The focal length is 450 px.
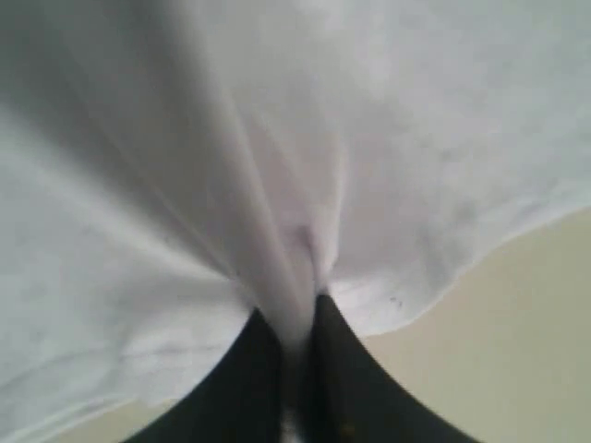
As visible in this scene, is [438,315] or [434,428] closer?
[434,428]

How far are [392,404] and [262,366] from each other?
0.077ft

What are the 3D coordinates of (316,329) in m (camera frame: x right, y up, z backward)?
(0.005, -0.027, -0.096)

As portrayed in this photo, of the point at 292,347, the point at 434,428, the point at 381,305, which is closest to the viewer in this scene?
the point at 434,428

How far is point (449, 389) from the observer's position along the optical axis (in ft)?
0.772

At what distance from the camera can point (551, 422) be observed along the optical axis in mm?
256

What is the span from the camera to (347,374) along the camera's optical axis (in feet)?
0.262

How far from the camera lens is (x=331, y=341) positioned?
91 millimetres

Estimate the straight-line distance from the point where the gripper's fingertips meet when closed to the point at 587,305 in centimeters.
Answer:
20.1

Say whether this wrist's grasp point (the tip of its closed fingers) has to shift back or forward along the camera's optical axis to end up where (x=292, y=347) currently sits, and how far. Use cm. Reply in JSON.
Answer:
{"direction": "back", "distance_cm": 2.7}

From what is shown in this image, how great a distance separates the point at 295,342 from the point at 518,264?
17.4cm

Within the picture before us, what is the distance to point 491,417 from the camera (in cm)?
24.5

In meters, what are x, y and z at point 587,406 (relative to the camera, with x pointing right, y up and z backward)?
(0.167, -0.116, -0.260)

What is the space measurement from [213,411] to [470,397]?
0.697 ft

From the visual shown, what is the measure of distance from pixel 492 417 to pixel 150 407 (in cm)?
17.6

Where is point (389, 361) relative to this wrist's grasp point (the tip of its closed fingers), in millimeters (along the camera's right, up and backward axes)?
(47, -46, -103)

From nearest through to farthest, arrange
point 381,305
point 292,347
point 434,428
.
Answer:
point 434,428 → point 292,347 → point 381,305

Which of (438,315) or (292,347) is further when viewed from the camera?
(438,315)

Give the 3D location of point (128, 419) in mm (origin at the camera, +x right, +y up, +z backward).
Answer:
(-68, -90, -190)

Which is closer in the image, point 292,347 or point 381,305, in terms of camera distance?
point 292,347

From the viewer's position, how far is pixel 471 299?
22.7cm

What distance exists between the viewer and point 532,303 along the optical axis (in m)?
0.236

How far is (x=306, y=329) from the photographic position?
97 mm

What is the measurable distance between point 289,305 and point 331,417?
4.2cm

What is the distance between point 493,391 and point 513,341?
0.030 m

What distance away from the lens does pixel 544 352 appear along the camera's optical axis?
24.4cm
